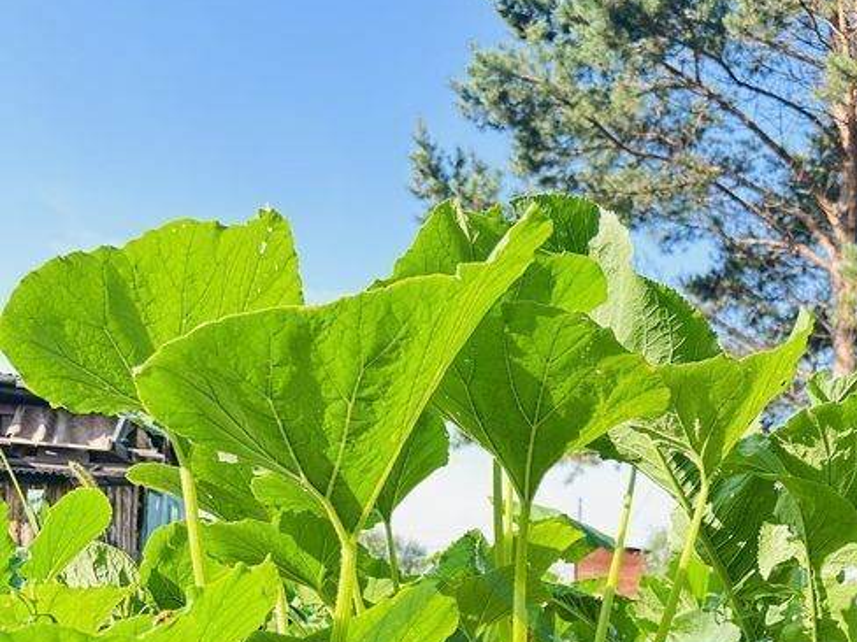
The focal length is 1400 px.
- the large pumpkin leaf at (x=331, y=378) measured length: 37 centimeters.
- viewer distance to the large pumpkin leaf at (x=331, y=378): 125 centimeters.
